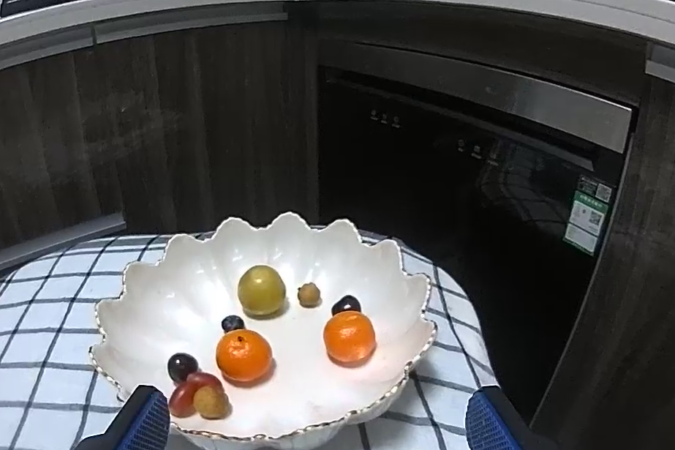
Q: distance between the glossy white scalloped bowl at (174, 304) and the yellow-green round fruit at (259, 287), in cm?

9.3

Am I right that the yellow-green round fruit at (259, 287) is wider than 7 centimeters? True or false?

false

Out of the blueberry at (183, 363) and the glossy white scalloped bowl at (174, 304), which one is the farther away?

glossy white scalloped bowl

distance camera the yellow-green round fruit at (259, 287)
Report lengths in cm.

43.1

